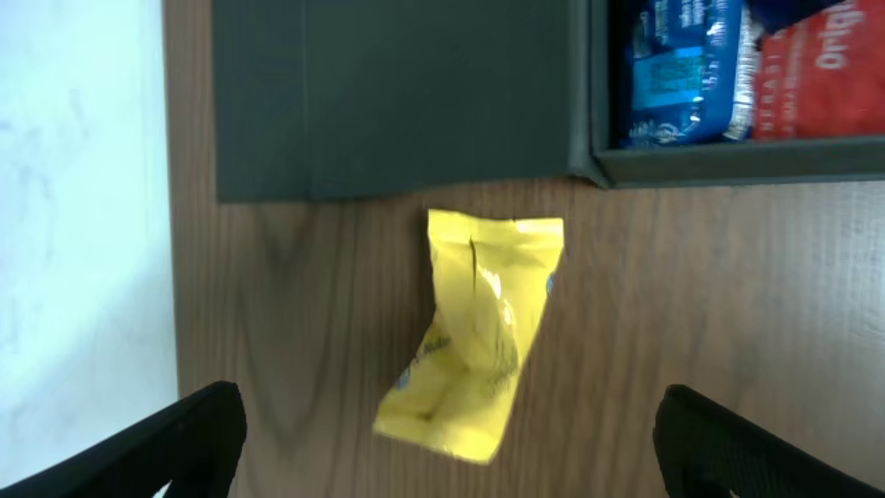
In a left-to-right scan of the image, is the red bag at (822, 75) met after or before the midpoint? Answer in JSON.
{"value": "after"}
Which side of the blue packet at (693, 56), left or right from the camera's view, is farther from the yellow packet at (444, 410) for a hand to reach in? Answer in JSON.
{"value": "right"}
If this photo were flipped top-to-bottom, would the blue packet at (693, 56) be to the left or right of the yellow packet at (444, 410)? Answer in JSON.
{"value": "right"}
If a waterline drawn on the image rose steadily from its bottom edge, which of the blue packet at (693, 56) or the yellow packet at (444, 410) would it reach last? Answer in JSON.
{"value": "the blue packet"}
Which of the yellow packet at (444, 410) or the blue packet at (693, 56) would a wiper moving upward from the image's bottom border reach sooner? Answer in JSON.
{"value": "the yellow packet"}
